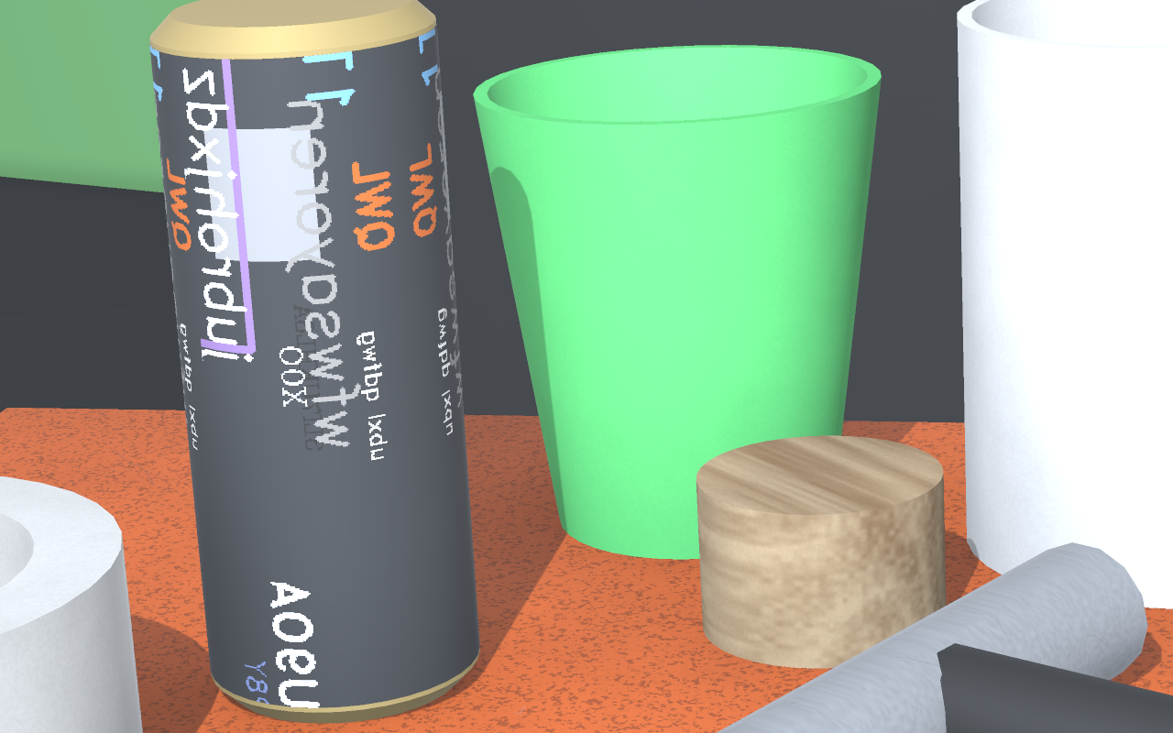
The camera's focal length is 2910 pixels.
Input: i need the depth for the can at [319, 351]
Output: It's roughly 52.9 cm from the lens.
Input: Can you tell how far the cylinder at [818, 547] is from the camera?
Output: I'd estimate 56.0 cm.
Input: Which one is more in the foreground, the cup at [679, 264] or the surface at [935, 291]?
Output: The cup at [679, 264] is nearer.
Input: How far from the camera would you say the surface at [257, 151] is?
Output: Approximately 51.9 cm.
